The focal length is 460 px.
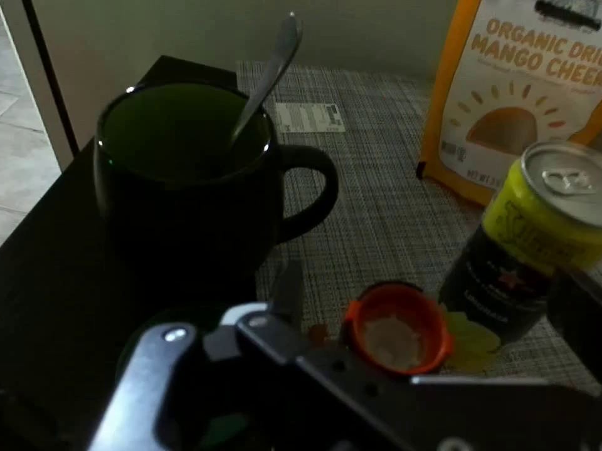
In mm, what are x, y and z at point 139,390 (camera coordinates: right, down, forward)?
(-31, 32, 92)

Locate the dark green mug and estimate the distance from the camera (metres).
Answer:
(191, 210), 0.227 metres

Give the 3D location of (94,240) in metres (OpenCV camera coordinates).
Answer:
(-0.137, 0.010, 0.320)

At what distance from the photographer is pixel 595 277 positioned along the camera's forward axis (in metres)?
0.34

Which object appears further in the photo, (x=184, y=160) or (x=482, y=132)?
(x=482, y=132)

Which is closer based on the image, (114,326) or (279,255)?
(114,326)

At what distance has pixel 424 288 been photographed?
32.0 centimetres

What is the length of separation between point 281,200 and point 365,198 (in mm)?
119

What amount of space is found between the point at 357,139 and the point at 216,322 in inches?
8.72

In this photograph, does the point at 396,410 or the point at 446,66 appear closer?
the point at 396,410

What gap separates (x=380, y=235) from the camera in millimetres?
348

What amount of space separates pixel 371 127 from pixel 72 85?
19.31 inches

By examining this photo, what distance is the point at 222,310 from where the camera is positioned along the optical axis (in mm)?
287

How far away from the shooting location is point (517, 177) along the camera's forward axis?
194mm

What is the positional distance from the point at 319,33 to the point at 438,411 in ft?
1.77

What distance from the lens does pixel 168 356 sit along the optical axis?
0.333ft

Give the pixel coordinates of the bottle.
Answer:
(397,329)

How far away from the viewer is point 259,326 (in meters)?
0.11

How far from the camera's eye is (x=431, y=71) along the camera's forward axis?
549mm
